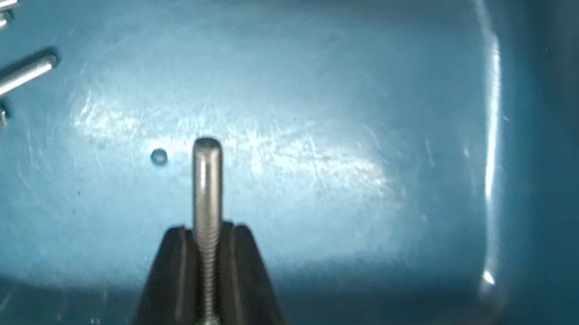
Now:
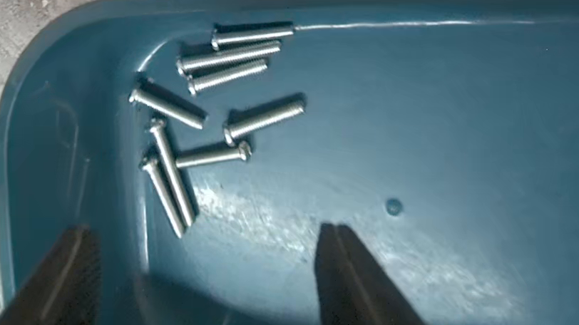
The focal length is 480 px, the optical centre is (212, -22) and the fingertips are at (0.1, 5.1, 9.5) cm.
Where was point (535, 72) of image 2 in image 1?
out of view
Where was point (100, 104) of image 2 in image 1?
out of view
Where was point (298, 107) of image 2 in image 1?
[46, 63]
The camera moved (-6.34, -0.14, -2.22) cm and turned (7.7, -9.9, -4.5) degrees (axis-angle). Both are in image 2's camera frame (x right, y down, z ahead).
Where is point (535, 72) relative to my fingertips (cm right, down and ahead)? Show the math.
Same point in image 1: out of view, so can't triangulate
Estimated depth ≈ 16.3 cm
Right of the camera ≈ 11.0 cm
Down from the camera ≈ 3.0 cm
Offset = (right, down, depth) − fingertips = (11.0, 3.0, 16.3) − (0.1, 5.1, 9.5) = (10.9, -2.1, 6.8) cm
Between the fingers? no
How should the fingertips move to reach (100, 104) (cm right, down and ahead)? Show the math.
Same point in image 1: out of view, so can't triangulate
Estimated depth ≈ 18.8 cm
Right of the camera ≈ -4.4 cm
Down from the camera ≈ 4.6 cm
Offset = (right, down, depth) − fingertips = (-4.4, 4.6, 18.8) − (0.1, 5.1, 9.5) = (-4.5, -0.5, 9.3) cm
Between the fingers? no
